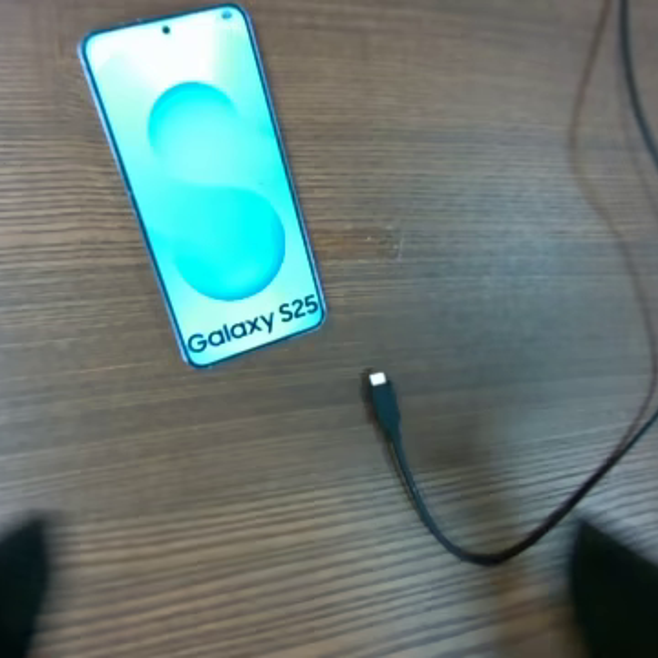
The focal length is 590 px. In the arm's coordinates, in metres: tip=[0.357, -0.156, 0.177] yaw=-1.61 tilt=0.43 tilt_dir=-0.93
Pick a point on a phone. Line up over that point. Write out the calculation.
Phone: pixel (174, 64)
Where the gripper would land: (176, 331)
Gap right in the image ≈ 0.002 m
Gap up in the image ≈ 0.111 m
Image right, in the arm's axes = (cos(yaw), sin(yaw)) = (cos(-1.61), sin(-1.61)) = (-0.039, -0.999)
Image up, in the arm's axes = (-sin(yaw), cos(yaw)) = (0.999, -0.039)
Move = gap right · image right + gap up · image up = 0.002 · (-0.039, -0.999) + 0.111 · (0.999, -0.039) = (0.111, -0.006) m
New position = tip + move = (0.357, -0.156) + (0.111, -0.006) = (0.468, -0.162) m
Distance to move = √(0.111² + (-0.006)²) = 0.111 m
Lined up to begin with (within 0.02 m)? 0.111 ≥ 0.02, so no
